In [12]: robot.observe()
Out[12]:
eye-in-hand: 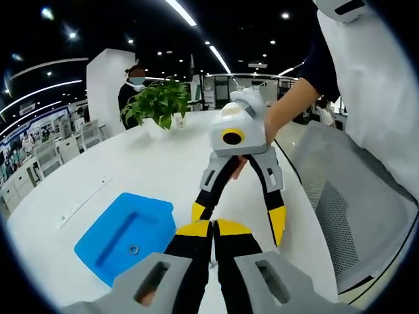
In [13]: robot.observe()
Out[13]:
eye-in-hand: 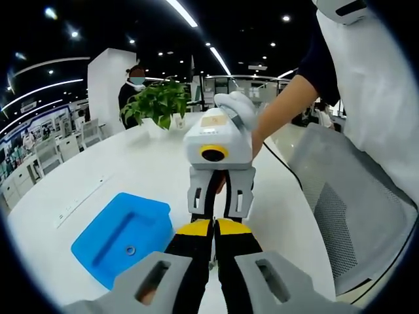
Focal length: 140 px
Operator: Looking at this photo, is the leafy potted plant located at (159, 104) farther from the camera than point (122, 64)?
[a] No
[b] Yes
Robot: a
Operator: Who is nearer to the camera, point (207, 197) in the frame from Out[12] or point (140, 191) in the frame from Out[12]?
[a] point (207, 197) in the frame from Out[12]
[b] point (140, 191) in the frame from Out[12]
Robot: a
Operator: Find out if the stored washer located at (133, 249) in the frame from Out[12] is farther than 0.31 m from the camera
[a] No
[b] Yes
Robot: a
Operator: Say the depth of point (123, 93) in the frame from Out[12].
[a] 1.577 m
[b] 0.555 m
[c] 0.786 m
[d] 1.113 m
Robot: d
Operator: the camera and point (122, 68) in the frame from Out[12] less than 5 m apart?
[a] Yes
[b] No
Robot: a
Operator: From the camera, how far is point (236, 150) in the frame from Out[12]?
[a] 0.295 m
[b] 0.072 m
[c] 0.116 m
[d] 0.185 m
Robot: d
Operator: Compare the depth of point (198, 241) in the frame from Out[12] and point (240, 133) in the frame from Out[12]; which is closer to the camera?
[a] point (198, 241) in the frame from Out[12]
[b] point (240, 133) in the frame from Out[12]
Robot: a
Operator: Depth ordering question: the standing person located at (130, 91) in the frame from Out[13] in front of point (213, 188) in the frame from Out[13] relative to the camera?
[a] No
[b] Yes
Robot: a
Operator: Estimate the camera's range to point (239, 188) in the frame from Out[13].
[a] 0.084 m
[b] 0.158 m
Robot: b
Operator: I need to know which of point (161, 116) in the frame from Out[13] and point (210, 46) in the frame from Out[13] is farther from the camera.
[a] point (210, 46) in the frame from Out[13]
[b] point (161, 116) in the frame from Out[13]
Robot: a
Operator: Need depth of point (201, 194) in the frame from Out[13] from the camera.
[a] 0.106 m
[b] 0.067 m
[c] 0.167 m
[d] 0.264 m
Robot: c
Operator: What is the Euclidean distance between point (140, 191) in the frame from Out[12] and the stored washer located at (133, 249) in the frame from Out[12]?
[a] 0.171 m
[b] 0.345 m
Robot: a
